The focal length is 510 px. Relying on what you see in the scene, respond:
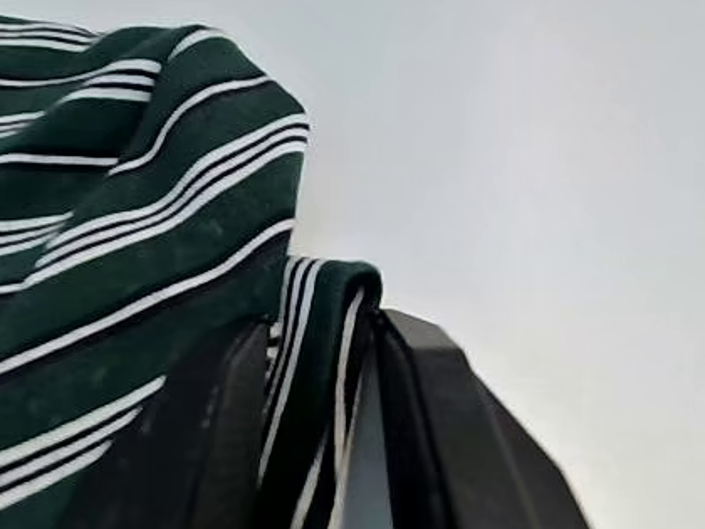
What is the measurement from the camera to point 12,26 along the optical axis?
0.176m

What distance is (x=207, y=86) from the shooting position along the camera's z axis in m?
0.129

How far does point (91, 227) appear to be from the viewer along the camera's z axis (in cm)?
11.8

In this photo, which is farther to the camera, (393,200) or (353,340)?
(393,200)

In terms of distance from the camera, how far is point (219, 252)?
10.9 cm

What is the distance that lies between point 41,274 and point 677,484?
5.20 inches

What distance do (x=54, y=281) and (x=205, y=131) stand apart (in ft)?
0.158

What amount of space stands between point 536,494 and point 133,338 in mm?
78

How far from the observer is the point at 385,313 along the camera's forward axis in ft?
0.298

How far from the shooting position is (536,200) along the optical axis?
0.424ft

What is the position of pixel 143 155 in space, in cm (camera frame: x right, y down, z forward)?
(-5.3, -2.8, 12.9)

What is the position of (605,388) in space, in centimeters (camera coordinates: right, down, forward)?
(4.9, 2.4, 10.1)

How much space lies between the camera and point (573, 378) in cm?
10.3

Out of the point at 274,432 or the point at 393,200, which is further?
the point at 393,200

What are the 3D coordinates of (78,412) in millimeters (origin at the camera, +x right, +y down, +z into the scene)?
(-52, 28, 95)

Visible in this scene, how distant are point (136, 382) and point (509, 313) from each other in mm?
78

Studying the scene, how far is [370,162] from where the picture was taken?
14.1cm

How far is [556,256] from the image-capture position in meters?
0.119

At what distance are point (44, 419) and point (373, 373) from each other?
6.2 centimetres

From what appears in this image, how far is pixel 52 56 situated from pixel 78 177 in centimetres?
5.9

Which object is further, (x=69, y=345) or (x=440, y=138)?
(x=440, y=138)
